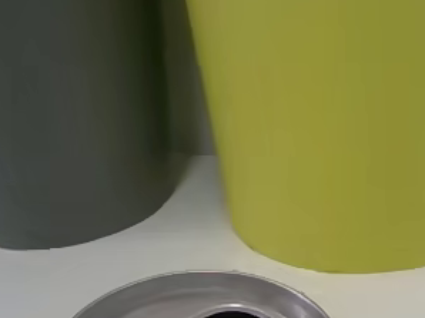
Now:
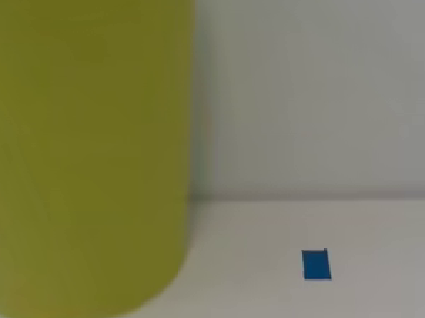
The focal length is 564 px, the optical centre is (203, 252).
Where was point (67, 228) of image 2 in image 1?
[388, 148]
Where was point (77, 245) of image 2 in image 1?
[393, 172]
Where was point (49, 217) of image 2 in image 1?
[370, 131]
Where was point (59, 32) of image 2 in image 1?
out of view
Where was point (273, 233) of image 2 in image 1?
out of view
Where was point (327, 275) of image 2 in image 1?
out of view
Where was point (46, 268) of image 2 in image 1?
[348, 200]
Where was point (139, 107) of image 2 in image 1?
out of view
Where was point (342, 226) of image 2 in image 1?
out of view
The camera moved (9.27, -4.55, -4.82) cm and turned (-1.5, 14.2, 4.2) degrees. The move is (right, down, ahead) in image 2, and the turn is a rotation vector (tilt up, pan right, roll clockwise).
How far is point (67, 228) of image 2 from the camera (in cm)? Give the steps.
Match in image 1: (388, 148)
Lens distortion: small
With the camera's turn undone = (388, 148) rotated by (1.5, -14.2, -4.2) degrees = (235, 130)
Shift in x = 235 - 67 = 168 px
Pixels from centre = 235 - 203 = 32 px
Depth = (focal length * move right - pixels from centre * move ahead) / shift = (564 * 9.27 - 32 * (-4.82)) / 168 = (5228.28 - (-154.24)) / 168 = 5382.52 / 168 = 32.0 cm
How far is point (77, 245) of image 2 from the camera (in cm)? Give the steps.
Match in image 1: (393, 172)
Lens distortion: small
With the camera's turn undone = (393, 172) rotated by (1.5, -14.2, -4.2) degrees = (241, 153)
Shift in x = 241 - 77 = 164 px
Pixels from centre = 241 - 203 = 38 px
Depth = (focal length * move right - pixels from centre * move ahead) / shift = (564 * 9.27 - 38 * (-4.82)) / 164 = (5228.28 - (-183.16)) / 164 = 5411.44 / 164 = 33.0 cm
